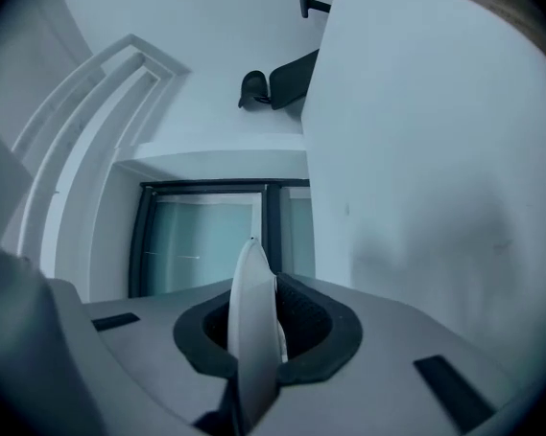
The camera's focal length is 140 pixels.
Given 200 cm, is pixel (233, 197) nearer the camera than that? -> Yes.
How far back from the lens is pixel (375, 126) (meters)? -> Maybe 0.183 m.
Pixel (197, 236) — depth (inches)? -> Maybe 31.8 in.
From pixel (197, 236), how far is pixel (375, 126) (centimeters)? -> That's roughly 92.2 cm.
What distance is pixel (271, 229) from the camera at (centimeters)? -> It's roughly 78.6 cm from the lens.
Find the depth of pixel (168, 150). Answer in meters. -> Close to 0.542 m.
